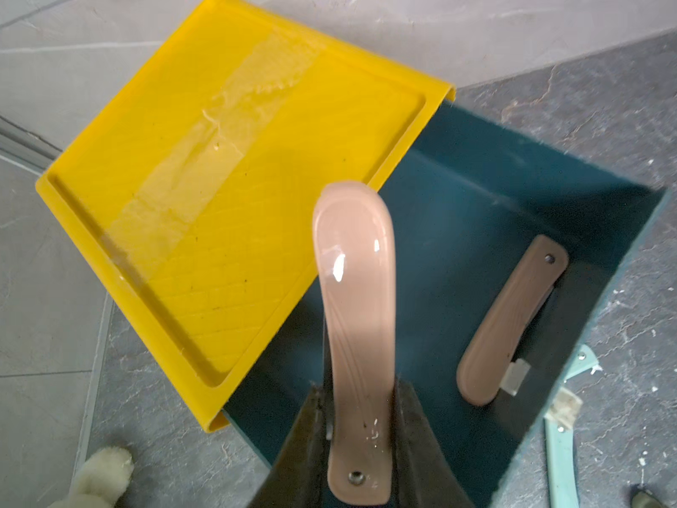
How far back from pixel x=234, y=109 is pixel x=171, y=28 along the optical axis in mm? Use a full sentence.
Relative to the camera, pixel x=171, y=28 is deeper than pixel x=234, y=109 by 146 mm.
Tell me how far into the scene the open drawer at x=461, y=198 sits, measured from the camera. Measure in mm. Use a full sentence.
The open drawer at x=461, y=198 is at a depth of 187 mm.
I want to know how far pixel x=496, y=396 is from the camera. Measure in mm. Use a full sentence.
The range from the camera to pixel x=496, y=396 is 144 mm.
In terms of depth, which comes first from the camera: pixel x=53, y=395 or pixel x=317, y=34? Use a full sentence.
For pixel x=53, y=395 versus pixel x=317, y=34, closer to the camera is pixel x=317, y=34.
How far off is pixel x=598, y=171 from whoever took this picture in mm? Use a full sentence.
The image puts pixel x=598, y=171 at a depth of 117 mm.
Please report the distance between the lens and pixel x=481, y=196. Measure in mm. Use a full sentence.
Measured from the camera, pixel x=481, y=196 is 183 mm away.
How far apart, point to point, are pixel x=598, y=171 and the open drawer at x=461, y=198 in mm? Use a full sentence.
From pixel x=598, y=171 to the open drawer at x=461, y=198 it is 77 mm.
